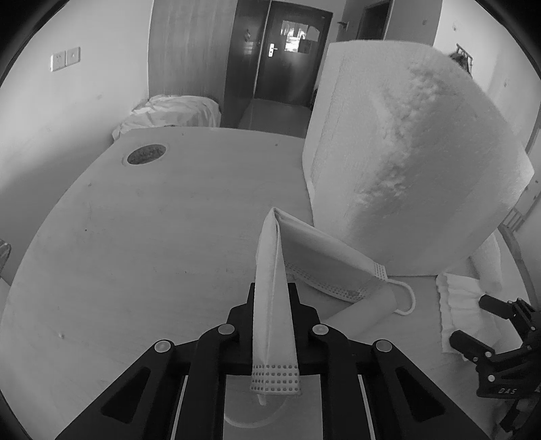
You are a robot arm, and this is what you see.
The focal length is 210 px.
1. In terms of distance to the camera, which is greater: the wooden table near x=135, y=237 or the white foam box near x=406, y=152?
wooden table
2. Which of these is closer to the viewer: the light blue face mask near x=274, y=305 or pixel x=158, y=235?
light blue face mask near x=274, y=305
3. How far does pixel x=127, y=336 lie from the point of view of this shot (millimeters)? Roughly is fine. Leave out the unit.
98
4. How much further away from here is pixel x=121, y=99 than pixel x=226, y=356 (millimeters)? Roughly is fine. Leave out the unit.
719
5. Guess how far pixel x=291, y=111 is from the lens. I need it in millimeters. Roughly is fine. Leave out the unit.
2916
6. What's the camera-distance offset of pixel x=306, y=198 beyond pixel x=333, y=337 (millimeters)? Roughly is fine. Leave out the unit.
144
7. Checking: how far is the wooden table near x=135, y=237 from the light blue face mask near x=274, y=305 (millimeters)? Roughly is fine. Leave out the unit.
137
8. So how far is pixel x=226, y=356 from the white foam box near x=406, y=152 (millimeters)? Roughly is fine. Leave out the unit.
114
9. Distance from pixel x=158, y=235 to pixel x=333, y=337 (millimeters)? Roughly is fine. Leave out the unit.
148
